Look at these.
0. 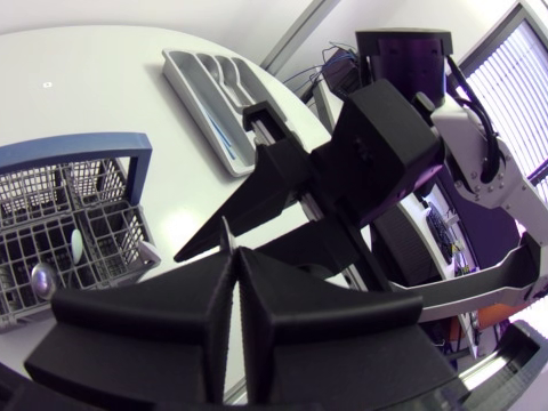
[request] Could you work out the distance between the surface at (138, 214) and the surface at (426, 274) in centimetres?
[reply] 233.0 centimeters
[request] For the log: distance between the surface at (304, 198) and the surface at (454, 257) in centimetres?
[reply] 167.1 centimeters
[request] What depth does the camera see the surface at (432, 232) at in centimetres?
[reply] 121.3 centimeters
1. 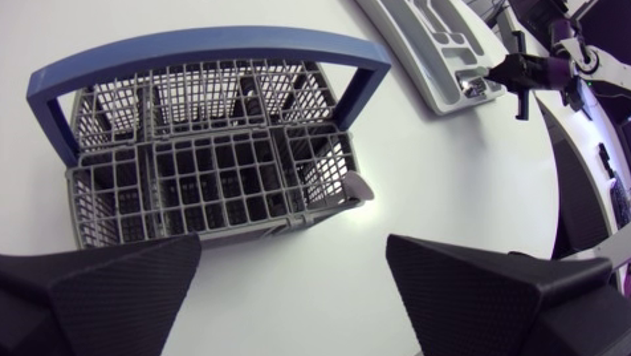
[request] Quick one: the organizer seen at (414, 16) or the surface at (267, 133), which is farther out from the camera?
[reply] The organizer seen at (414, 16)
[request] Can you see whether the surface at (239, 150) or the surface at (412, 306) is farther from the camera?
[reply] The surface at (239, 150)
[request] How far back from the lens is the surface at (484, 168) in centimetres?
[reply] 49.0 centimeters
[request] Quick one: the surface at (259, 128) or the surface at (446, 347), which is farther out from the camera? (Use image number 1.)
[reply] The surface at (259, 128)
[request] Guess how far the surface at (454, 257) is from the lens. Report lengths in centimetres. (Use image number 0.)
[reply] 133.0 centimeters
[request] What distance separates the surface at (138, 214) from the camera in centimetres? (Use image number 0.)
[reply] 22.6 centimeters
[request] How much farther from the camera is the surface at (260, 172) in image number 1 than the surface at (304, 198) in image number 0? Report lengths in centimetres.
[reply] 5.8 centimeters
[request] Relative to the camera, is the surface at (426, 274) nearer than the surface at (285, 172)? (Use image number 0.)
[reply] No
